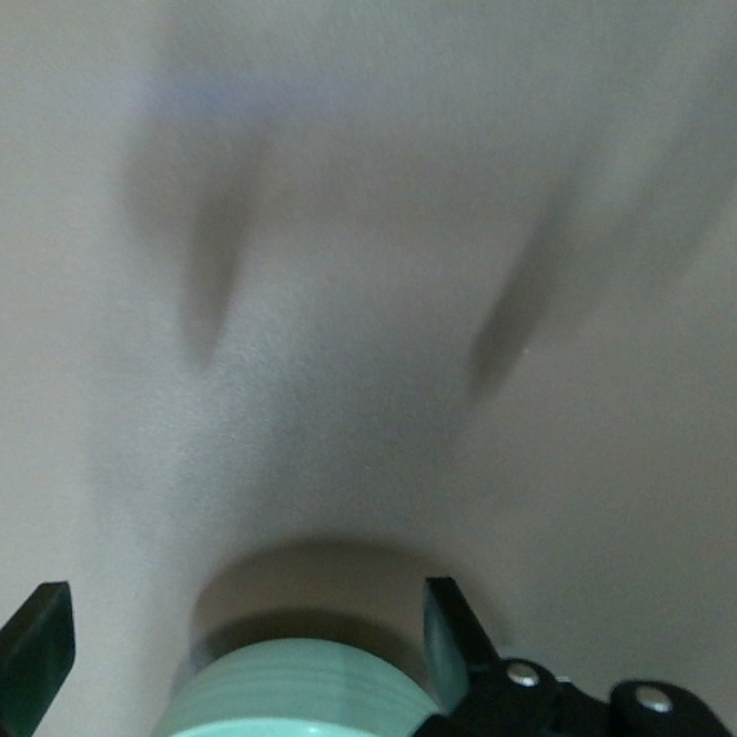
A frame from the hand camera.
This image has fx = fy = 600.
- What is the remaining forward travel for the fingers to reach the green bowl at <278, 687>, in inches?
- 1.6 inches
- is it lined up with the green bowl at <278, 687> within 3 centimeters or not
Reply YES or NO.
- NO
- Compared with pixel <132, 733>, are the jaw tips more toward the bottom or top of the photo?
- top
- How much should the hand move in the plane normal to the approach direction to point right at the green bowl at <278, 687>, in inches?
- 0.3 inches right, then 2.3 inches down
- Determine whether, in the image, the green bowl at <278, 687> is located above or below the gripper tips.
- below
